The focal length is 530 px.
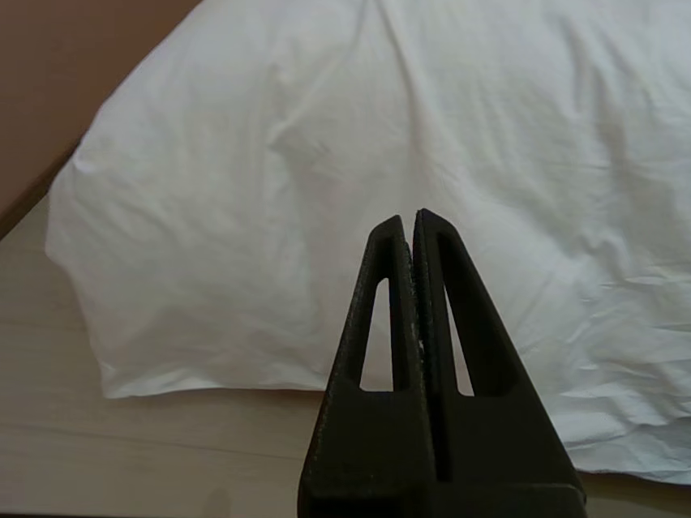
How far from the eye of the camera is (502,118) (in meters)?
0.46

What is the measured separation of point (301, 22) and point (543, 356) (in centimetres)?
39.4

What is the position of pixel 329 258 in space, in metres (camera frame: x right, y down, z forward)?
(-0.016, -0.001, 0.557)

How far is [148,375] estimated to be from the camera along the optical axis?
2.356 ft

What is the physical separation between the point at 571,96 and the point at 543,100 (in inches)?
0.89

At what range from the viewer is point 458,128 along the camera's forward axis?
0.46 m

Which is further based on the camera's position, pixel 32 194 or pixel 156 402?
pixel 32 194

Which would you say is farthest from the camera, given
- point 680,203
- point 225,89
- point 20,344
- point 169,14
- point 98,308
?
point 169,14

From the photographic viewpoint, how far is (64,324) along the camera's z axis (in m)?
0.98

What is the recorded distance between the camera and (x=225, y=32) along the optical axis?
51.2cm

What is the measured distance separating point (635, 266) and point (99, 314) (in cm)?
58.4

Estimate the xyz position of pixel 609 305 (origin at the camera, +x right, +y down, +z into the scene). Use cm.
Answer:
(24.9, 4.4, 48.5)

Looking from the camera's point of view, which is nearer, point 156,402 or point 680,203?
point 680,203

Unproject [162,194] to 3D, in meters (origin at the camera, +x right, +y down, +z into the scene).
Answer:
(-0.182, -0.065, 0.529)

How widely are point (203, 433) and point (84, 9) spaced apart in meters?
1.23

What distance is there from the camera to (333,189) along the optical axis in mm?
520

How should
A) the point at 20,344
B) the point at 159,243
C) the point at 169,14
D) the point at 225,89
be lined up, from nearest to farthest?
1. the point at 225,89
2. the point at 159,243
3. the point at 20,344
4. the point at 169,14

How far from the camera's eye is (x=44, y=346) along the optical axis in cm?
95.1

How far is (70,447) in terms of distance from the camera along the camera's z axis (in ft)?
2.67

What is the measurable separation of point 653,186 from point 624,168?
0.03 metres

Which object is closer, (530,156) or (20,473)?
(530,156)

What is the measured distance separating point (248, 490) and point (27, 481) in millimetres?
334

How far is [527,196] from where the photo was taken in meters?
0.47
